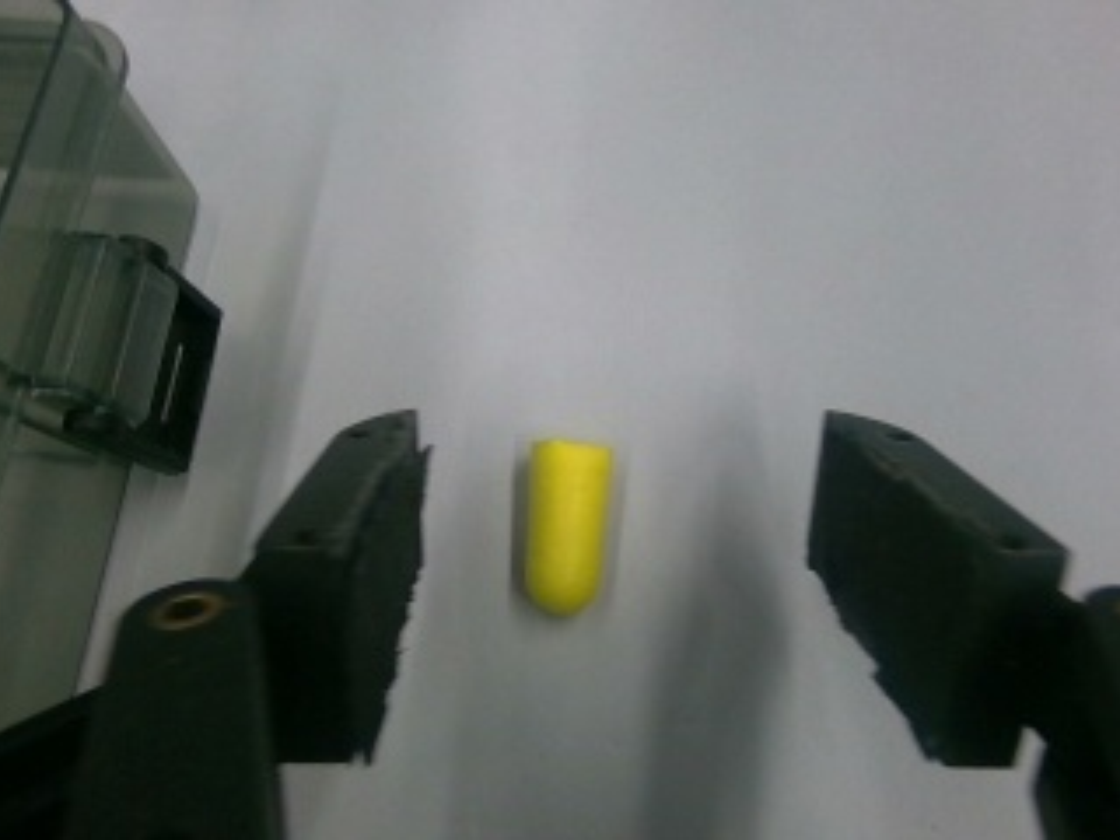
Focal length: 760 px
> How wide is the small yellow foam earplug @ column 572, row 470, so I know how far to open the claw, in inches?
0.4 in.
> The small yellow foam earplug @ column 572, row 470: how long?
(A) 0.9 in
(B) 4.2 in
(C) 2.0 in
A
